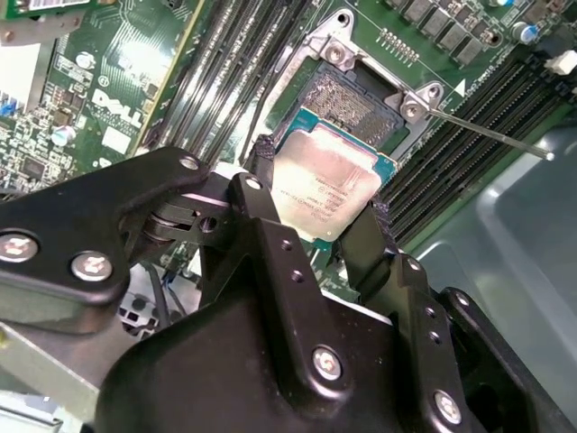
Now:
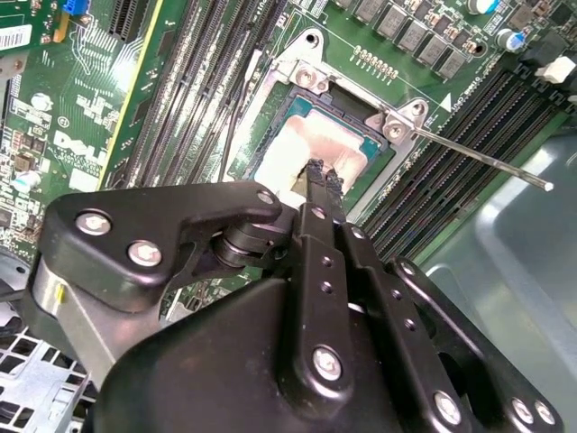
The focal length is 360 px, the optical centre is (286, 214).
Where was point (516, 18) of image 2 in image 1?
[531, 12]
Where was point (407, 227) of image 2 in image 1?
[414, 204]
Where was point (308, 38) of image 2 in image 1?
[340, 17]
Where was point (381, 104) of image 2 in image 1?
[401, 84]
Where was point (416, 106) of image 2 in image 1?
[432, 89]
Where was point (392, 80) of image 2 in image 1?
[413, 63]
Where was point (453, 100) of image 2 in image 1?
[467, 86]
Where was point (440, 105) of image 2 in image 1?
[454, 89]
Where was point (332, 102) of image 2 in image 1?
[356, 79]
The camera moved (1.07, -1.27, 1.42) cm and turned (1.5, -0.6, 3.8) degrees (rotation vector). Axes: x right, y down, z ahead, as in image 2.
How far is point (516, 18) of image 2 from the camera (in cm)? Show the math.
Match in image 1: (531, 12)
Lens distortion: small
With the camera's turn undone = (531, 12) rotated by (-1.5, 0.6, -3.8) degrees = (519, 7)
Disparity in y = 7 - 18 = -11 px
Pixels from centre = 7 - 214 = -207 px
Depth = (focal length * move down - pixels from centre * move ahead) / disparity = (360 * (-1.27) - (-207) * 1.42) / (-11) = (-457.2 - (-293.94)) / (-11) = -163.26 / (-11) = 14.8 cm
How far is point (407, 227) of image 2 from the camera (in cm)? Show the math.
Match in image 1: (414, 204)
Lens distortion: small
With the camera's turn undone = (414, 204) rotated by (-1.5, 0.6, -3.8) degrees = (418, 205)
Disparity in y = 205 - 227 = -22 px
Pixels from centre = 205 - 214 = -9 px
Depth = (focal length * move down - pixels from centre * move ahead) / disparity = (360 * (-1.27) - (-9) * 1.42) / (-22) = (-457.2 - (-12.78)) / (-22) = -444.42 / (-22) = 20.2 cm
